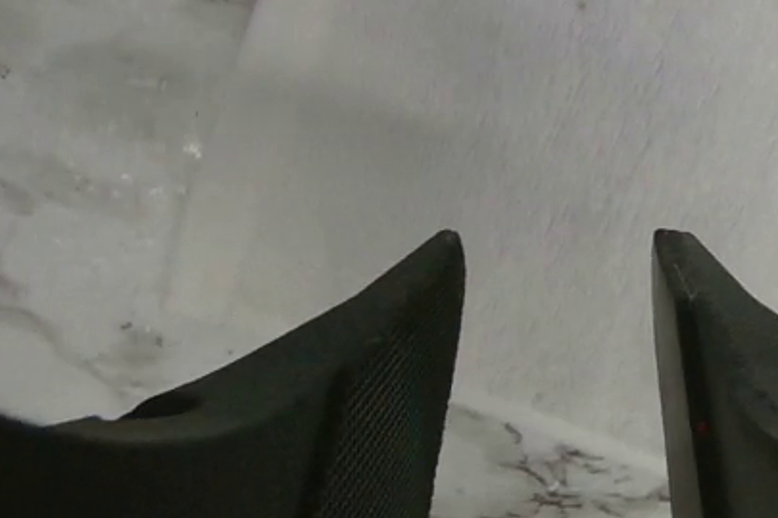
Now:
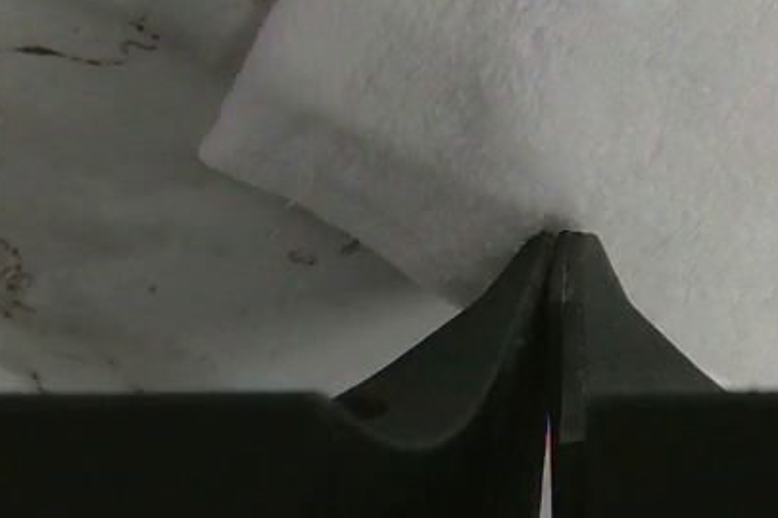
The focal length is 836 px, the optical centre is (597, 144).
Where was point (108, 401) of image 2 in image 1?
on the gripper
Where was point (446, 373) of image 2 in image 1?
on the gripper
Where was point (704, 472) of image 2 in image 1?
on the gripper
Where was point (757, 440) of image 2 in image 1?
on the gripper
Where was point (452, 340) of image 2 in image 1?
on the gripper
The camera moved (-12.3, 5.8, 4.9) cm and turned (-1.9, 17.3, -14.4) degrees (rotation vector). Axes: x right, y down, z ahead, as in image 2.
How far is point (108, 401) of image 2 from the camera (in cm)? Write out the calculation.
In image 1: it moves with the camera, so can't triangulate
Depth: about 3.4 cm
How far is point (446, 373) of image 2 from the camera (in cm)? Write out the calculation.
In image 1: it moves with the camera, so can't triangulate
Depth: about 8.3 cm
